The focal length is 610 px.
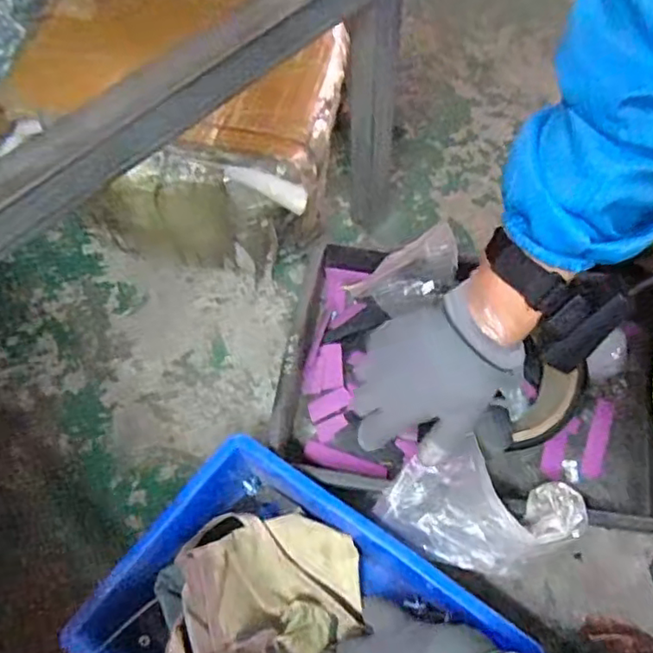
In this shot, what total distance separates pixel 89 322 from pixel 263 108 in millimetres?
283

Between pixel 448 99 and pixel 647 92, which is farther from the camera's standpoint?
pixel 448 99

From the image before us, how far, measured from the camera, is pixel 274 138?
0.544m

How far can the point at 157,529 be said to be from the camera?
483 millimetres

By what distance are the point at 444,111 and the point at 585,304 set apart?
480 mm

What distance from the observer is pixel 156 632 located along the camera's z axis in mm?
517

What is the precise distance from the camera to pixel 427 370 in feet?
1.510

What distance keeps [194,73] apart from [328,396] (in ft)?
1.006

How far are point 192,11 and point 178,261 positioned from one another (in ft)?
0.765

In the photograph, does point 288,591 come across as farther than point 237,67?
Yes

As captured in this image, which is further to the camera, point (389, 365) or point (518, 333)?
point (389, 365)

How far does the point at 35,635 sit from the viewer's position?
0.524 m

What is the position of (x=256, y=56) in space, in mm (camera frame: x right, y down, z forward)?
(-40, -166, 414)

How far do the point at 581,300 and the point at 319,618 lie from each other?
0.320m

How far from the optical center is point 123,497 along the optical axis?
0.576 meters

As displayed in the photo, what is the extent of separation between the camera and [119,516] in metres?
0.567

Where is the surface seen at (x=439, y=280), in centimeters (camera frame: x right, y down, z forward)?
(11.6, -4.4, 62.0)

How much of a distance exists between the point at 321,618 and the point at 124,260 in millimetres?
423

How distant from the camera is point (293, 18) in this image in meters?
0.419

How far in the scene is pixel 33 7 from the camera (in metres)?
0.759

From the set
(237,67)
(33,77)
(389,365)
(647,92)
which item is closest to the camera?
(647,92)

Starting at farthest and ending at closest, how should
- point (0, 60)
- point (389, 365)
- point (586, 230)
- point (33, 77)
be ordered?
point (0, 60) > point (33, 77) > point (389, 365) > point (586, 230)

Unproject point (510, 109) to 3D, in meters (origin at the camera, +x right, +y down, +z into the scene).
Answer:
(0.236, -0.270, 0.792)
